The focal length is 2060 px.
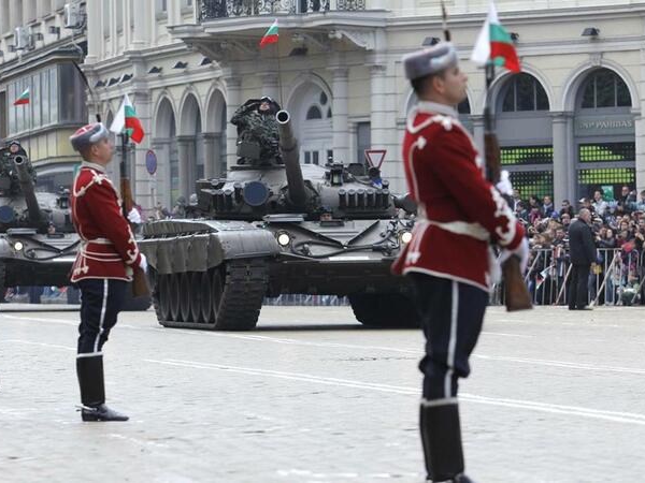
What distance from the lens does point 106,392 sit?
1472 cm

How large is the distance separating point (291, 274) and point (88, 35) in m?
37.6

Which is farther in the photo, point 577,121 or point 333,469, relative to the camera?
point 577,121

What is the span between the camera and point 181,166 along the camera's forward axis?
180ft

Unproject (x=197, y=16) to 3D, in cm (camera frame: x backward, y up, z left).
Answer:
(-5001, 547, 304)

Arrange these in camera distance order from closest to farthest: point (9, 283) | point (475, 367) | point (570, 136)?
point (475, 367) < point (9, 283) < point (570, 136)

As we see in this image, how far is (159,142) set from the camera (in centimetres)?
5651

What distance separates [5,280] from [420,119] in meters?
26.1

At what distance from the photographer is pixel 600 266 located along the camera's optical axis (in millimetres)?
32490

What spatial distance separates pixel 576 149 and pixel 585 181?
0.73 m

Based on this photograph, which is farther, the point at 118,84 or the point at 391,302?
the point at 118,84

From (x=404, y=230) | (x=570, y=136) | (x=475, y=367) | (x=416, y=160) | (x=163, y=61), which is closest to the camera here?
(x=416, y=160)

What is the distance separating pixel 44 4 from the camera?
67959 millimetres

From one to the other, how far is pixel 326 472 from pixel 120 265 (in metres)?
3.33

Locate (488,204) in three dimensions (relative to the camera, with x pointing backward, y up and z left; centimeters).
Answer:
(-829, 15, -67)

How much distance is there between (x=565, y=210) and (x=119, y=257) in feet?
78.7

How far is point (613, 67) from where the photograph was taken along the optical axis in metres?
42.7

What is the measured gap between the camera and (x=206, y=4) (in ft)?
158

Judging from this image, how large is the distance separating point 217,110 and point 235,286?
29331mm

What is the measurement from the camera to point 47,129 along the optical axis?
64.3 meters

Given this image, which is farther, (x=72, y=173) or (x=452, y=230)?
(x=72, y=173)

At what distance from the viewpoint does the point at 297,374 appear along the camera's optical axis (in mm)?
16344

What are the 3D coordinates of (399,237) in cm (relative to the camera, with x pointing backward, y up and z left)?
(-2539, 5, -95)
